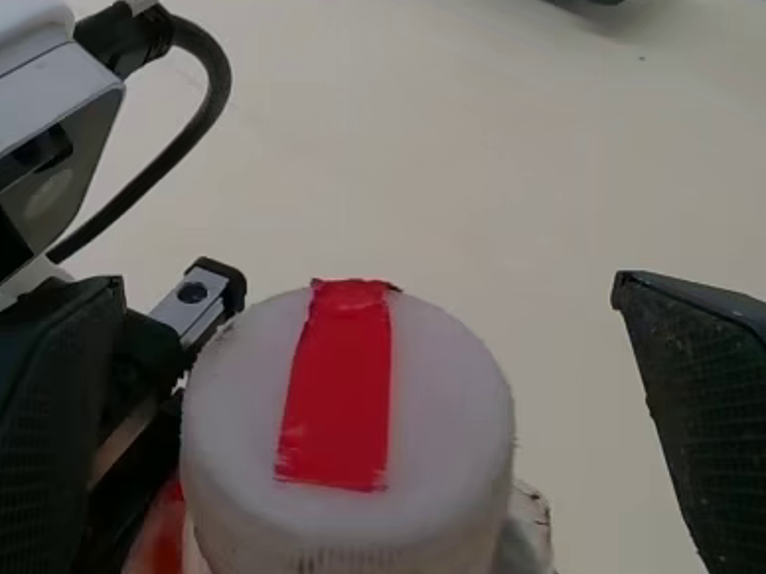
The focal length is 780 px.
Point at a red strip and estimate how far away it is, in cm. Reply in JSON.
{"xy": [334, 429], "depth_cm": 8.8}
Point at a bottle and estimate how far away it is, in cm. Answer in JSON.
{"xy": [348, 543], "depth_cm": 7.9}
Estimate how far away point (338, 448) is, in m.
0.086
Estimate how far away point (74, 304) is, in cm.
8.5
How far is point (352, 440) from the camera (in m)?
0.086
